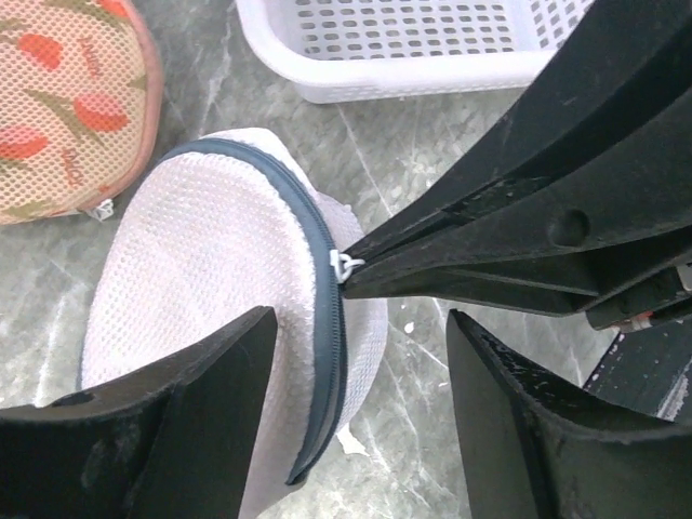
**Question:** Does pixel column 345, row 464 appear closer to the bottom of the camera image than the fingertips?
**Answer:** yes

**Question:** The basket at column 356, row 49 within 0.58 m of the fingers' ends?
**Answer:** yes

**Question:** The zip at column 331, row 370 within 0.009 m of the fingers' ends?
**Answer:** no

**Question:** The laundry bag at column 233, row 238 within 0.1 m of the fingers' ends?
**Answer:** yes

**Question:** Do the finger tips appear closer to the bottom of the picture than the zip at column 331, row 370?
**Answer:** no

